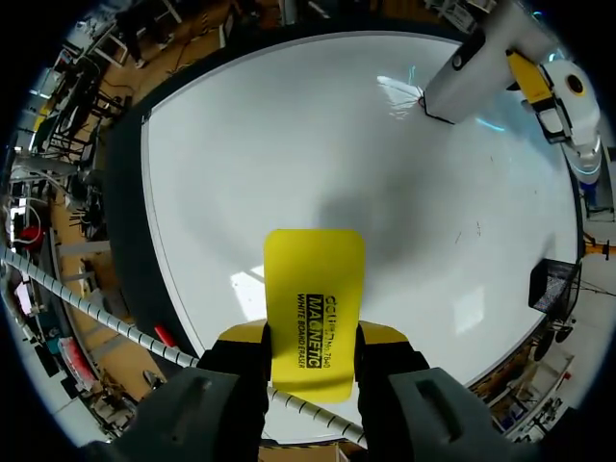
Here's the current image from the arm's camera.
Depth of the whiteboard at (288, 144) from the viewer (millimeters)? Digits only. 188
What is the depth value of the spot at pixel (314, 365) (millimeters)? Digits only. 90
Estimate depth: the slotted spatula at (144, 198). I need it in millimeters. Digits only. not in frame
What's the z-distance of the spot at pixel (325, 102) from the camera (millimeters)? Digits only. 185
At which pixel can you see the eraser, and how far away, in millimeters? (314, 307), 91 millimeters
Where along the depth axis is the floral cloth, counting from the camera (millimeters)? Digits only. not found
